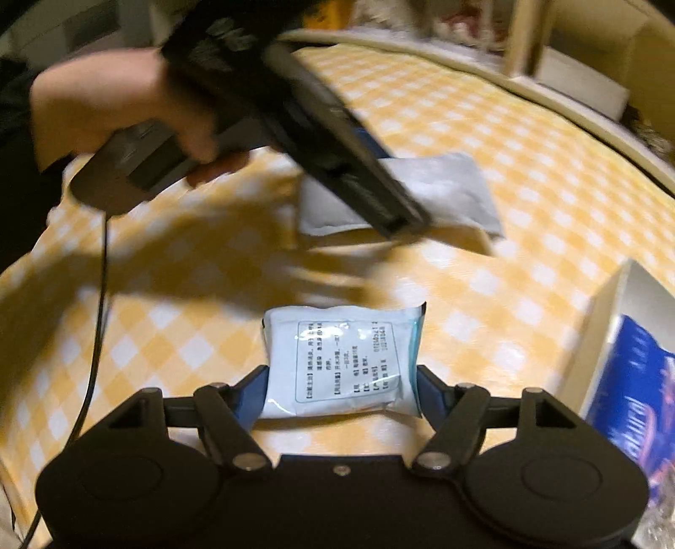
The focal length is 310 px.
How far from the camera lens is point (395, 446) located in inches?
5.91

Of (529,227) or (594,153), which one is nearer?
(529,227)

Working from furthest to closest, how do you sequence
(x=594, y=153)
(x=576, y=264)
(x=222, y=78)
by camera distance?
(x=594, y=153) → (x=576, y=264) → (x=222, y=78)

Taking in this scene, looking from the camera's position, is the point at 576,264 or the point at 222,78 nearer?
the point at 222,78

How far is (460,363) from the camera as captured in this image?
176 millimetres

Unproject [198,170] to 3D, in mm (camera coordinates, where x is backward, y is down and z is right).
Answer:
(-146, -66, -78)

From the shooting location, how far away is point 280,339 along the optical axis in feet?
0.47

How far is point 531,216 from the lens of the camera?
23.2 centimetres

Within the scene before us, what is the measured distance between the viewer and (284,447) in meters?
0.15

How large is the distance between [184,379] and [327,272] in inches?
4.47

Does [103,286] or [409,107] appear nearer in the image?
[103,286]

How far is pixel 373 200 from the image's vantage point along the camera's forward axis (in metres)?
0.13

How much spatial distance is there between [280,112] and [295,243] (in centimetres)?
12.0

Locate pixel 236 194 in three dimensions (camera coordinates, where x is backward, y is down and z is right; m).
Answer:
(-0.243, -0.083, -0.090)

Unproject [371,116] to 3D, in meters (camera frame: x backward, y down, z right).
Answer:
(-0.302, -0.191, 0.029)

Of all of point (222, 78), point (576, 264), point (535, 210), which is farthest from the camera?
point (535, 210)

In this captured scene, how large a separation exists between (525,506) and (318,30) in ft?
2.68

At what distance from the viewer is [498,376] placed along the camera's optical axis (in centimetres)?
17.0

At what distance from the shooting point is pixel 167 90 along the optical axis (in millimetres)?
90

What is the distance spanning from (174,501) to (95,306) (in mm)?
219

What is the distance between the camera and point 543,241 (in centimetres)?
21.8

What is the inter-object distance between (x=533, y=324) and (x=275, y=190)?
0.22 metres
